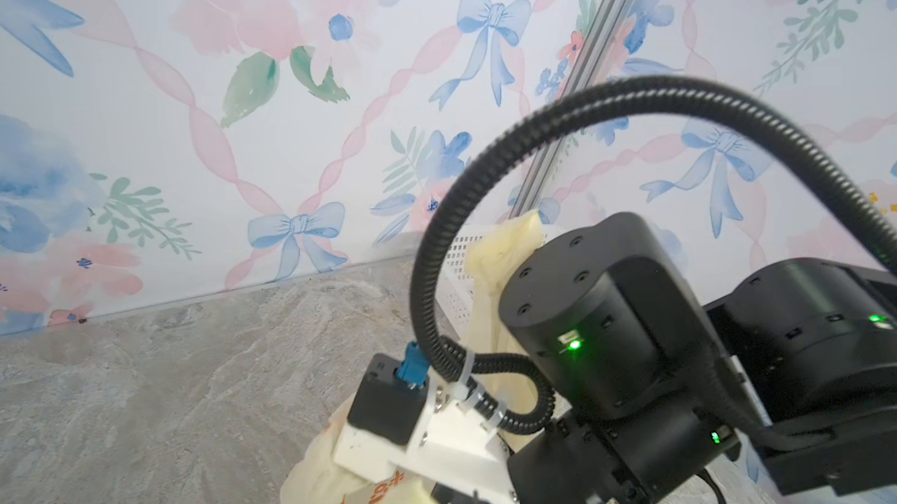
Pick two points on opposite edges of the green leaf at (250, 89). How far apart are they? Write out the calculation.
Real size ≈ 7.8 cm
Edges: (236, 121), (267, 55)
Apparent size = sqrt((267 - 236)^2 + (121 - 55)^2) = 73 px
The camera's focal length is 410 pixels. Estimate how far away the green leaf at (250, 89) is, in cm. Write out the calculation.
Distance = focal length * real size / apparent size = 410 * 7.8 / 73 = 43.8 cm
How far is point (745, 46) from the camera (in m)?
0.616
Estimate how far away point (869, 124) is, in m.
0.537
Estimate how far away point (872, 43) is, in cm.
52.2
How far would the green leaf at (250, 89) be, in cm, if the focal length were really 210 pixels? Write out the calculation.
Distance = focal length * real size / apparent size = 210 * 7.8 / 73 = 22.4 cm
